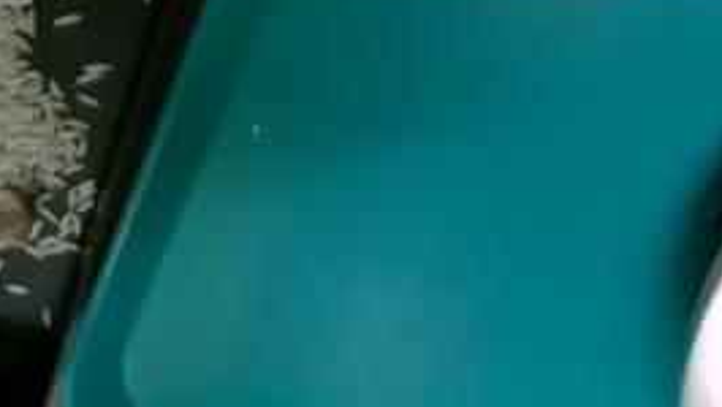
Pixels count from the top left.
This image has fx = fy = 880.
depth of the spot at pixel (x=446, y=44) (centimetres) ... 23.6
the spot at pixel (x=394, y=272) camera range (centimetres) ... 26.7
the spot at pixel (x=183, y=269) distance from viewpoint (centimetres) ... 26.8
the spot at pixel (x=6, y=172) depth value (centimetres) ... 25.0
estimated depth of the spot at pixel (x=294, y=42) (centimetres) ... 23.6
camera range to the spot at pixel (x=61, y=44) (centimetres) ... 23.8
